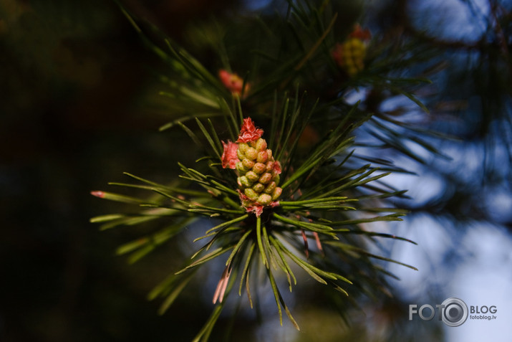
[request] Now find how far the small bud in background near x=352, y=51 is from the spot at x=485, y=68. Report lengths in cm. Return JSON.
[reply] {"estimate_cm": 9.0}
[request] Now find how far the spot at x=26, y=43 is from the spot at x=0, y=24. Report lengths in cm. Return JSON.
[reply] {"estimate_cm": 1.7}
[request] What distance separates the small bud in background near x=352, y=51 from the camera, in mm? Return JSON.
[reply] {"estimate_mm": 205}
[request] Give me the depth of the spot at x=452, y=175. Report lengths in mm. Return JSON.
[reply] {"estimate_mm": 307}
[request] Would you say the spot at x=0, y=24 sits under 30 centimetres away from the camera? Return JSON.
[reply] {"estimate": true}
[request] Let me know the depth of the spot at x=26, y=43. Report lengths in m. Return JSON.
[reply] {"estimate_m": 0.259}
